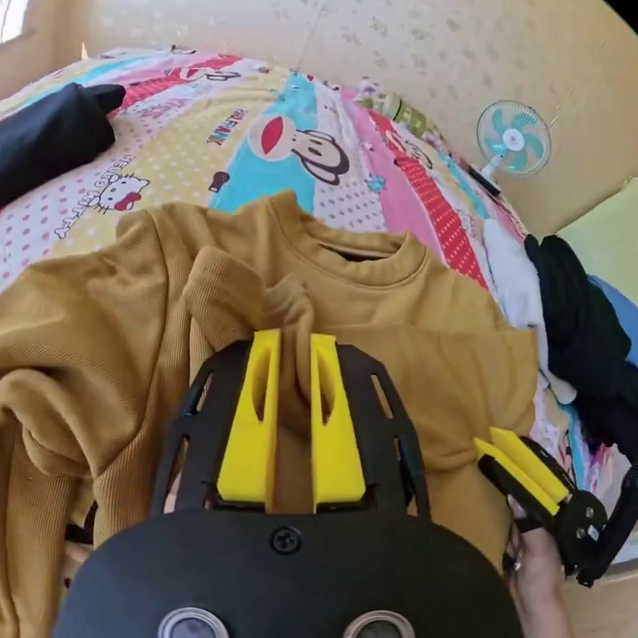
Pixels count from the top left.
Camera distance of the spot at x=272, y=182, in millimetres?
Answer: 282 millimetres
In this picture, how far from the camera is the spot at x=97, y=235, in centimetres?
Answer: 15 centimetres
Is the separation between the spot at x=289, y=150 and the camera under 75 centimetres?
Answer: yes
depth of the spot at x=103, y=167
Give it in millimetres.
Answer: 190 millimetres
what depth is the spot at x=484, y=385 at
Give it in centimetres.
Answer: 24 centimetres
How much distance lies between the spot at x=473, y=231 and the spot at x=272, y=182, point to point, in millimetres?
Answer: 459 millimetres
